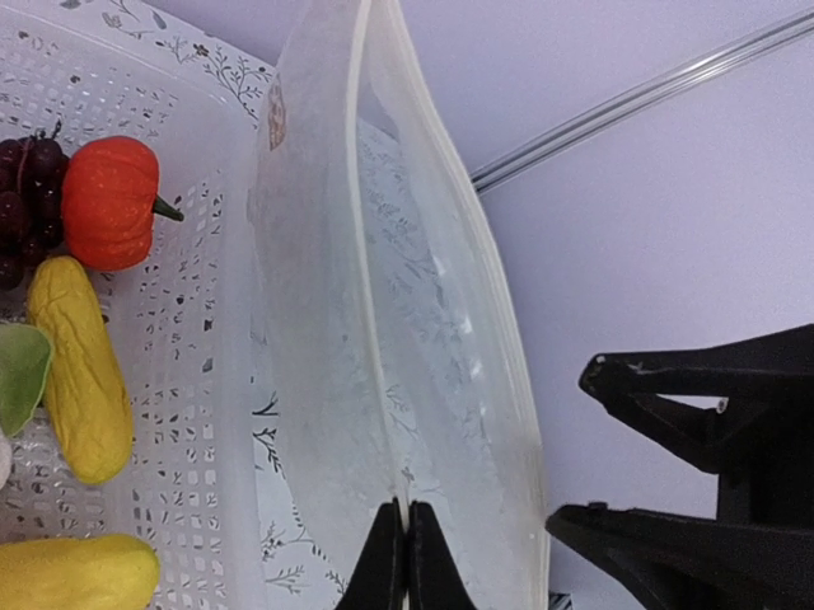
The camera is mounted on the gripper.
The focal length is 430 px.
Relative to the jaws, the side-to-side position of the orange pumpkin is 150 mm to the left.
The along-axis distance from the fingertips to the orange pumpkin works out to 124 mm.
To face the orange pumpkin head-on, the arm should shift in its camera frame up.
